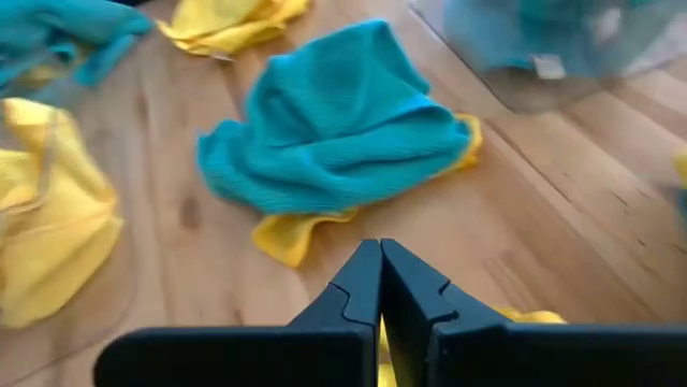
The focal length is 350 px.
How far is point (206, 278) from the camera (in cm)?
25.2
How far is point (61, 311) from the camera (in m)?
0.260
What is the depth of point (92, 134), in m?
0.376
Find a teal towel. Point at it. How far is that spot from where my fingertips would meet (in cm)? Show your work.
Where the fingertips would meet: pixel (381, 255), depth ≈ 10.9 cm
Teal towel: pixel (338, 128), depth ≈ 25.1 cm
Forward = object depth - fingertip depth = 25.1 - 10.9 = 14.2 cm
Right of the fingertips ≈ -1.7 cm
Down from the fingertips ≈ -6.7 cm
Total distance = √(forward² + right² + down²) = √(14.2² + (-1.7)² + (-6.7)²) = 15.8 cm
